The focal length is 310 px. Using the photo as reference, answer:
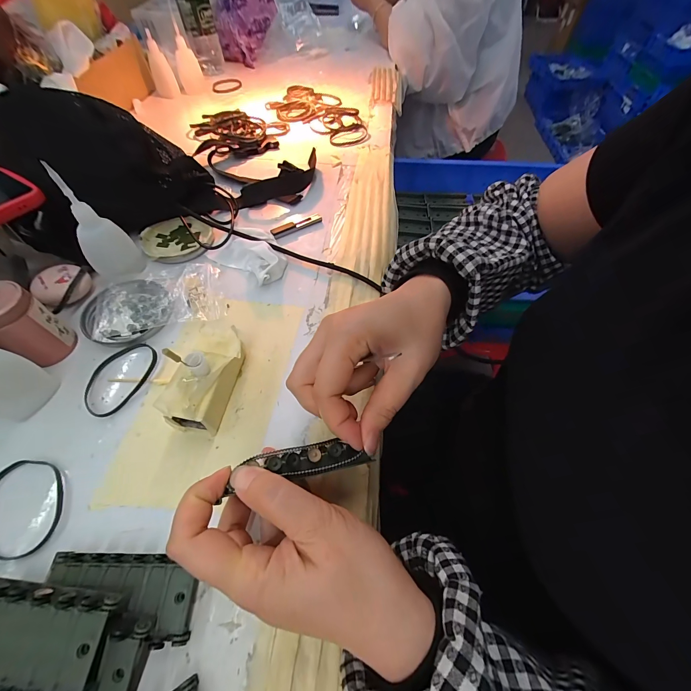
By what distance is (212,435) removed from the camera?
0.808ft

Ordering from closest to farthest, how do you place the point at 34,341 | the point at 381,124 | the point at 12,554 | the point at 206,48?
the point at 12,554
the point at 34,341
the point at 381,124
the point at 206,48

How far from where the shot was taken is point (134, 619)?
0.574 feet

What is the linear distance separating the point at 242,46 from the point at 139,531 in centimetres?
94.9

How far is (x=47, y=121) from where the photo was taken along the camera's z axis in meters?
0.30

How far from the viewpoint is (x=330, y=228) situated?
0.39m

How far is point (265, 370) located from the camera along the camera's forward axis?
28.0cm

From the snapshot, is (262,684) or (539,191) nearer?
(262,684)

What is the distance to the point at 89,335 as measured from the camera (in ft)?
0.96

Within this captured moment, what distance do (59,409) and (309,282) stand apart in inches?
9.67

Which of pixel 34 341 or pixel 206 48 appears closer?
pixel 34 341

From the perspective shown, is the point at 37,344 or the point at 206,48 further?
the point at 206,48

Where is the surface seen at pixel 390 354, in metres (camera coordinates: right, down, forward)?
(0.028, 0.006, 0.190)

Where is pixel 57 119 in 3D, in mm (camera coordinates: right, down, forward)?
(-284, -223, 304)

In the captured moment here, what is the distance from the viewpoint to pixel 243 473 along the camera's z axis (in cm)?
17.0

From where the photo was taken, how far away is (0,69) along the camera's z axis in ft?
1.28

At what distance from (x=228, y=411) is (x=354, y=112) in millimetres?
563

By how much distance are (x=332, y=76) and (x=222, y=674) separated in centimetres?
110.6

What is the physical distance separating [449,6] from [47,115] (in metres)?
0.87

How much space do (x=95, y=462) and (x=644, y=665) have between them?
1.225ft

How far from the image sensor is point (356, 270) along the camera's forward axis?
1.118 ft

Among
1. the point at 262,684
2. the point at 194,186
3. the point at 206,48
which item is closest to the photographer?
the point at 262,684

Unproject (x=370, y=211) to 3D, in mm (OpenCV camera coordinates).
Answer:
(33, -175, 404)
